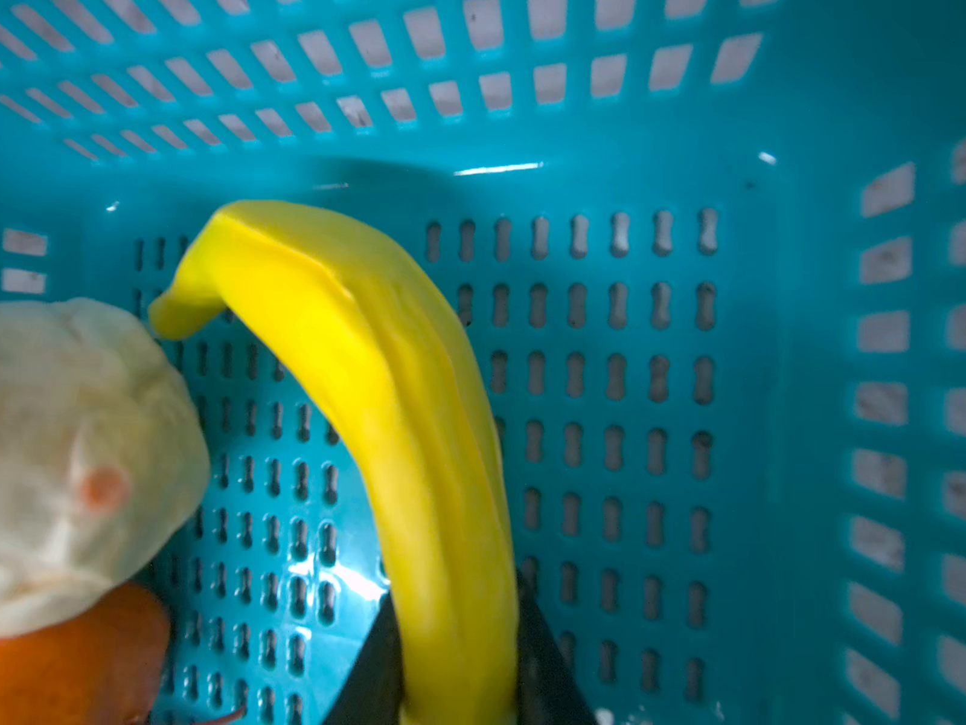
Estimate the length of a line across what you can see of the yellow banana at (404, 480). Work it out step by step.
Actual size: about 8.7 cm
Edges: (231, 204), (516, 657)
Size in the image = sqrt((516 - 231)^2 + (657 - 204)^2) = 535 px
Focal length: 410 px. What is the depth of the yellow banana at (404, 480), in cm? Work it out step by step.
Distance from the camera = focal length * actual size / size in the image = 410 * 8.7 / 535 = 6.7 cm
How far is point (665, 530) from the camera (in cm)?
9.1
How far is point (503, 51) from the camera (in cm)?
7.3
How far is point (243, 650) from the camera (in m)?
0.122
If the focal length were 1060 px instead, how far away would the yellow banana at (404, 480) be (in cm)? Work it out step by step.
Distance from the camera = focal length * actual size / size in the image = 1060 * 8.7 / 535 = 17.2 cm
